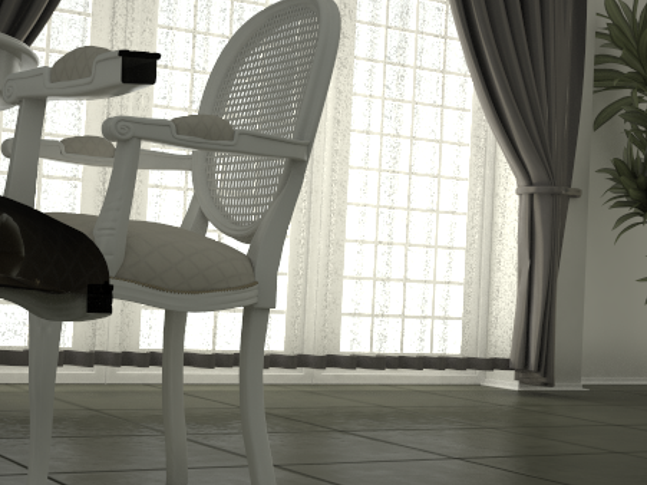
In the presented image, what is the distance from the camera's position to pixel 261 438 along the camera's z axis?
238 cm

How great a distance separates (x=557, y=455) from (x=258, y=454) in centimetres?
156

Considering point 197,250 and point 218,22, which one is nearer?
point 197,250

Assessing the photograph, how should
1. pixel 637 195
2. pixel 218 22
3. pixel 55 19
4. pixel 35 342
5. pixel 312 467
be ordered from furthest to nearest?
pixel 637 195 > pixel 218 22 > pixel 55 19 > pixel 312 467 > pixel 35 342

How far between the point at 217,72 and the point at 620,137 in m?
4.43

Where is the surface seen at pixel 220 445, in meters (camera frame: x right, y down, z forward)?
(-0.29, 0.56, 3.51)

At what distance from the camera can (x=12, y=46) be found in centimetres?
197

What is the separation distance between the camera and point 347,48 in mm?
5470

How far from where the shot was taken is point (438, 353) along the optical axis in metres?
5.65

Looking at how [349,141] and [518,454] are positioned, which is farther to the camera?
[349,141]

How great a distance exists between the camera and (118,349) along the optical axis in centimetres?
485

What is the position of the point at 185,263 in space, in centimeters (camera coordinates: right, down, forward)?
(-24, 4, 223)

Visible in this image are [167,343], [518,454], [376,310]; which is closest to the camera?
[167,343]

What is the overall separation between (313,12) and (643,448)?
2075mm

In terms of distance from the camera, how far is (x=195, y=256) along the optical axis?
2.25 m

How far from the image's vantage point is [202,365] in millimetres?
5024

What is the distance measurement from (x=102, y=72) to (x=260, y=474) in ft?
3.49

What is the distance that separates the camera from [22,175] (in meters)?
1.71

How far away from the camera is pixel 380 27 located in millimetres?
5571

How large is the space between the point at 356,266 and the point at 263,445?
3.06m

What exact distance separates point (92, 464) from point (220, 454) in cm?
41

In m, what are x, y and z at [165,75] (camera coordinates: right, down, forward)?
(-0.62, -0.66, 4.94)

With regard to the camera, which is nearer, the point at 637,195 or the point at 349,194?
the point at 349,194
